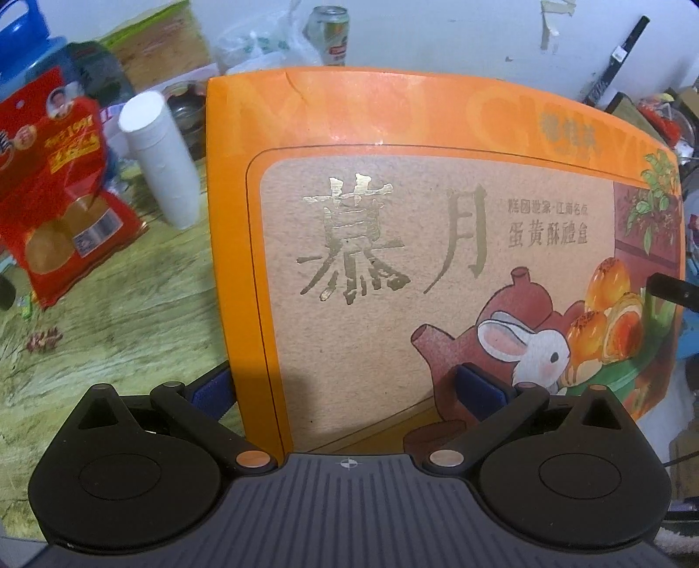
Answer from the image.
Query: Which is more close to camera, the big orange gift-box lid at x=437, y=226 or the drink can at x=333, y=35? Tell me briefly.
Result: The big orange gift-box lid, I think.
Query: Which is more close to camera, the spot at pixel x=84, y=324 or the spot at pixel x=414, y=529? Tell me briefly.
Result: The spot at pixel x=414, y=529, I think.
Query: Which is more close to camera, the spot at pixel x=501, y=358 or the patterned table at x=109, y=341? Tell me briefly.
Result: The spot at pixel x=501, y=358, I think.
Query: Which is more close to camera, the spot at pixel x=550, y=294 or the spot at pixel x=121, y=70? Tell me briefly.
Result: The spot at pixel x=550, y=294, I think.
